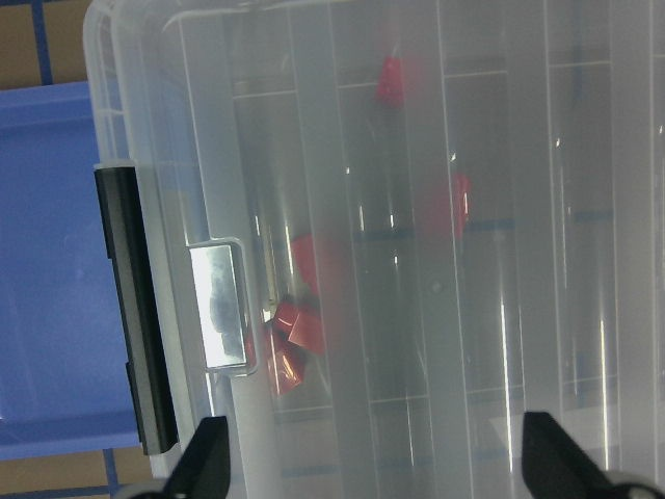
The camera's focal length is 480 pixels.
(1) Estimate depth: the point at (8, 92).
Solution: Roughly 16.2 inches
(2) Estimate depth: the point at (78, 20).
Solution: Roughly 16.8 inches
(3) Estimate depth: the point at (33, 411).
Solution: Roughly 18.6 inches
